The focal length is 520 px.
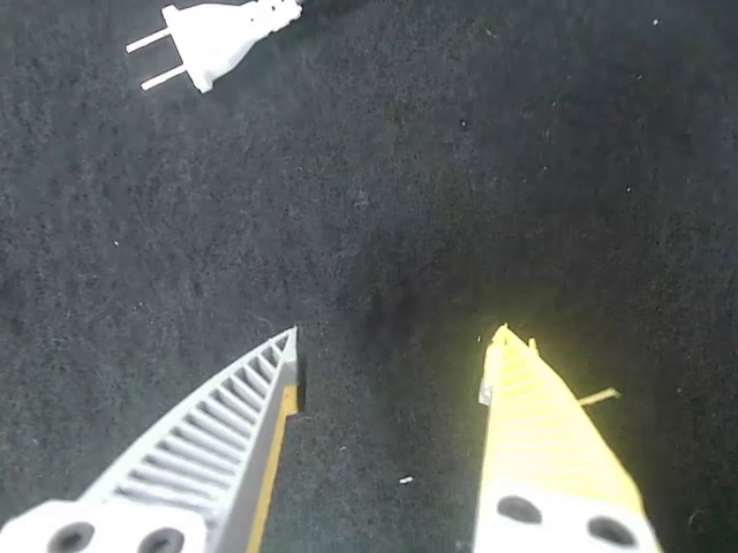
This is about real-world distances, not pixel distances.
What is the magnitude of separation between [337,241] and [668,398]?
11.0 cm

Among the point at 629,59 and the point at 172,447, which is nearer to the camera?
the point at 172,447

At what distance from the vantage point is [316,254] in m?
0.17

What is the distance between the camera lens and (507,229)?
6.42 inches

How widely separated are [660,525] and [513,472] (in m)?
0.10

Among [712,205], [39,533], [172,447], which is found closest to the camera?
[39,533]

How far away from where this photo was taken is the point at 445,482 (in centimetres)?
15.8

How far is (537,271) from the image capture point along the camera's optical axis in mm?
162

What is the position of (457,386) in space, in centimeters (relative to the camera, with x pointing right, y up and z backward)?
(3.1, -3.6, -16.0)

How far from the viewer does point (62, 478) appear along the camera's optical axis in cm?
16.5

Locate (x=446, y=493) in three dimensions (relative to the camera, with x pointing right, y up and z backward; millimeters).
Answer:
(27, -67, -158)

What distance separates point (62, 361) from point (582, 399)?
16.2 cm

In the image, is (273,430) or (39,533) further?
(273,430)

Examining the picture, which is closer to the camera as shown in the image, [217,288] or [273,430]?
[273,430]

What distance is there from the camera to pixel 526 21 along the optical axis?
0.553 feet

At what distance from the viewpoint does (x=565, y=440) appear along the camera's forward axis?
9.3cm

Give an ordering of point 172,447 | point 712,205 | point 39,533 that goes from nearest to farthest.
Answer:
1. point 39,533
2. point 172,447
3. point 712,205

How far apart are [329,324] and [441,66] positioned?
0.295 ft

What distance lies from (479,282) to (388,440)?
0.183 feet

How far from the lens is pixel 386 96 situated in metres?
0.17

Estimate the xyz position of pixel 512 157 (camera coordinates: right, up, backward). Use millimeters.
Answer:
(49, 35, -165)

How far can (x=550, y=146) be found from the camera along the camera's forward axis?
165 mm

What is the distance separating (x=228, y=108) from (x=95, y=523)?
13.4 cm
